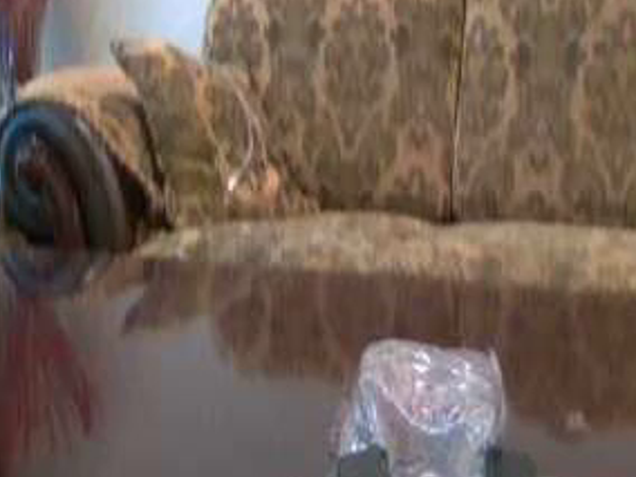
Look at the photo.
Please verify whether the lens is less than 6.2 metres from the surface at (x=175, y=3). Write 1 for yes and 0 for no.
1

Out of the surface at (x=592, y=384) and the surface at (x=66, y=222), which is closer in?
That would be the surface at (x=592, y=384).

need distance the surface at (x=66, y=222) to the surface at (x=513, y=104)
About 1.02 metres.

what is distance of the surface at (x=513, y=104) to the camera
I'd say 1.71 metres.

